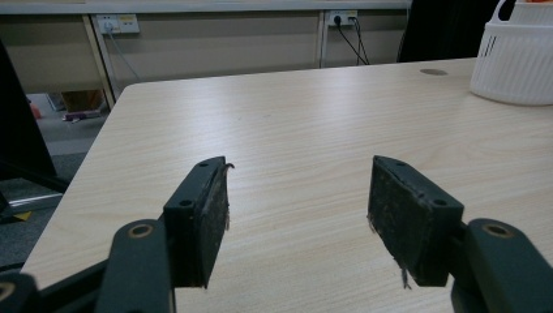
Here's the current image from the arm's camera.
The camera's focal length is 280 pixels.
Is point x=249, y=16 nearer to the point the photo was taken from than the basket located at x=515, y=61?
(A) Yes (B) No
B
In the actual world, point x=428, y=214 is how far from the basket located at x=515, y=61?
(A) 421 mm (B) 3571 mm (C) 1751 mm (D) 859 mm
A
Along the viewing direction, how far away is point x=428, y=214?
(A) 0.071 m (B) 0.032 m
A
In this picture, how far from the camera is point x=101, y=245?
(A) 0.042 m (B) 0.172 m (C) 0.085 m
B
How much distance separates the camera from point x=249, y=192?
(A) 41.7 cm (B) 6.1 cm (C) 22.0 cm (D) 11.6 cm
C
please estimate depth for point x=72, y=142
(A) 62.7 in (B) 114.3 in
A
